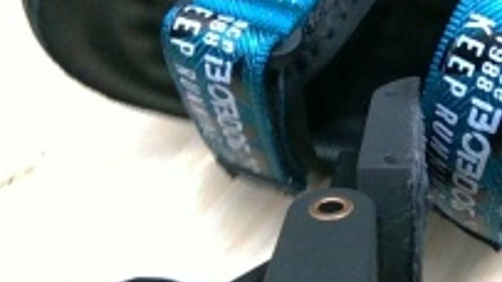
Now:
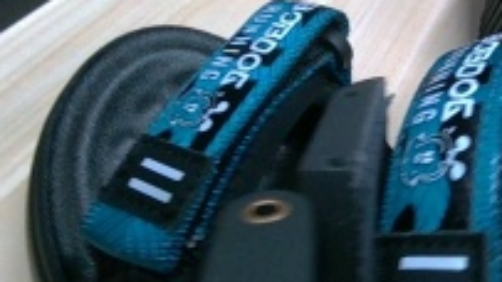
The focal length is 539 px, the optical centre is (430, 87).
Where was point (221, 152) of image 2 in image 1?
moved
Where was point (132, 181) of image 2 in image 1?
moved
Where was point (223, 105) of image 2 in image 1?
moved
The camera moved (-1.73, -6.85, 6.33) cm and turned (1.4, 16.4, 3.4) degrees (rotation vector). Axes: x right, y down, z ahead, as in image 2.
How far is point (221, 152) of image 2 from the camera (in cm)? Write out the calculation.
Match in image 1: it moved, so can't triangulate
Depth ≈ 9.7 cm
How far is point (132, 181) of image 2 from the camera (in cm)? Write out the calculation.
Match in image 1: it moved, so can't triangulate
Depth ≈ 9.7 cm
